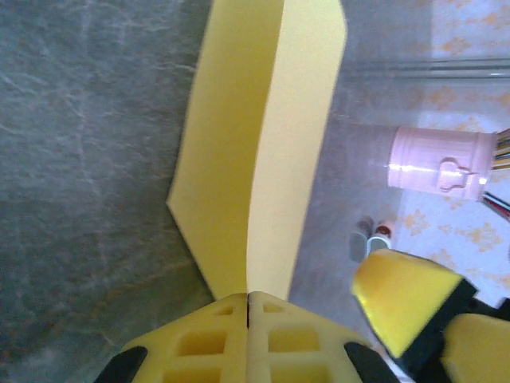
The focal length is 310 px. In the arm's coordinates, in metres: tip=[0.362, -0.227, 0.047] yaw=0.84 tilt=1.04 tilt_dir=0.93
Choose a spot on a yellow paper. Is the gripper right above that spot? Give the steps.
Yellow paper: at (252, 133)
Going straight down, the gripper lands at: (172, 274)
Gap right in the image ≈ 0.029 m
Gap up in the image ≈ 0.045 m
Image right, in the arm's axes = (cos(yaw), sin(yaw)) = (cos(0.84), sin(0.84)) = (0.667, 0.745)
Image up, in the arm's axes = (-sin(yaw), cos(yaw)) = (-0.745, 0.667)
Move = gap right * image right + gap up * image up = 0.029 * (0.667, 0.745) + 0.045 * (-0.745, 0.667) = (-0.014, 0.052) m
New position = tip + move = (0.362, -0.227) + (-0.014, 0.052) = (0.348, -0.175) m
Distance to move = sqrt((-0.014)^2 + 0.052^2) = 0.054 m
Lined up (within 0.02 m)? 0.054 >= 0.02, so no
